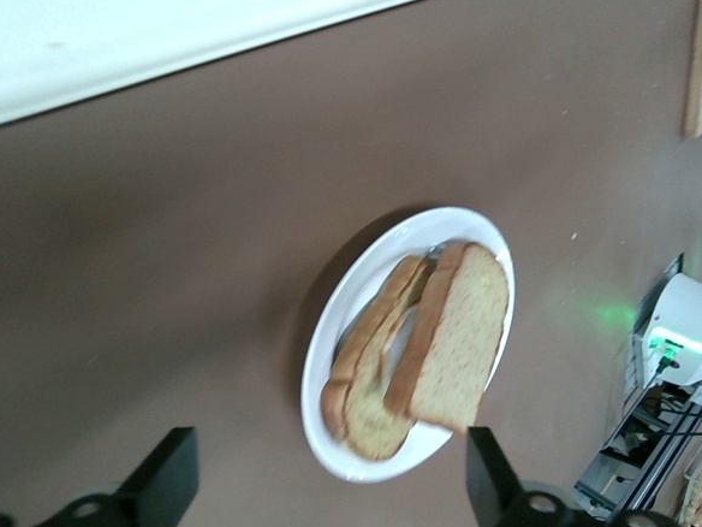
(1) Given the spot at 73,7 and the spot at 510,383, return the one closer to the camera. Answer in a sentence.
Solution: Checking the spot at 73,7 against the spot at 510,383, the one with less depth is the spot at 73,7.
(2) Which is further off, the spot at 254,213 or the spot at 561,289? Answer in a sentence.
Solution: In terms of distance to the camera, between the spot at 254,213 and the spot at 561,289 the larger belongs to the spot at 561,289.
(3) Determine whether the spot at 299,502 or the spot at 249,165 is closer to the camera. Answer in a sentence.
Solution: From the camera's viewpoint, the closer of the spot at 299,502 and the spot at 249,165 is the spot at 249,165.
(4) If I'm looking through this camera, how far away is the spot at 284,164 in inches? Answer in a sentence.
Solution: Relative to the camera, the spot at 284,164 sits at a depth of 11 inches.
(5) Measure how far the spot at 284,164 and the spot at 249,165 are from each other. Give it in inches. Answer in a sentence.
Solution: A straight line from the spot at 284,164 to the spot at 249,165 would be 1 inch long.
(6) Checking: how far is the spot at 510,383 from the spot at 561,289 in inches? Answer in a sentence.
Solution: As the crow flies, the spot at 510,383 to the spot at 561,289 is 5 inches.
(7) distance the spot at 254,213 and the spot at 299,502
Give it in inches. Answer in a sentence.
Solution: A straight line from the spot at 254,213 to the spot at 299,502 would be 9 inches long.
